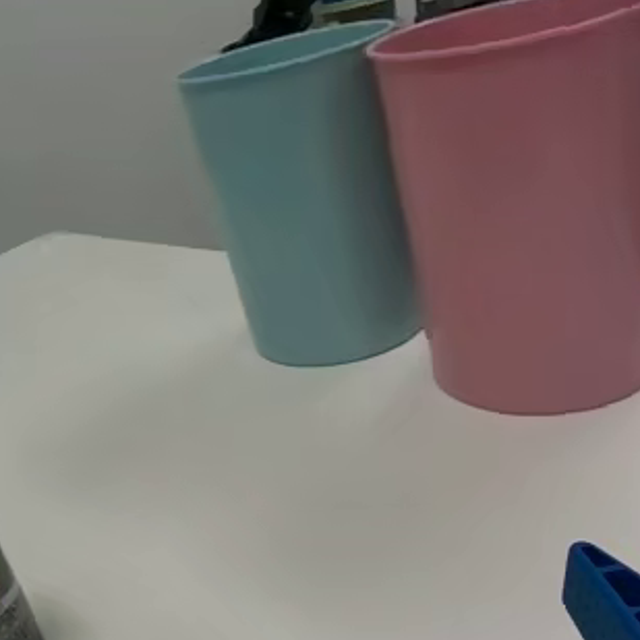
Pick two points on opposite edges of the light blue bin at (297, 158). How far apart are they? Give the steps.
Real span ≈ 26.4 cm
Edges: (282, 40), (361, 357)
Apparent span = sqrt((361 - 282)^2 + (357 - 40)^2) = 327 px
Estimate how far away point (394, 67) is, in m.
0.436
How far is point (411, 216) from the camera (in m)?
0.494
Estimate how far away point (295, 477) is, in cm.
49.8
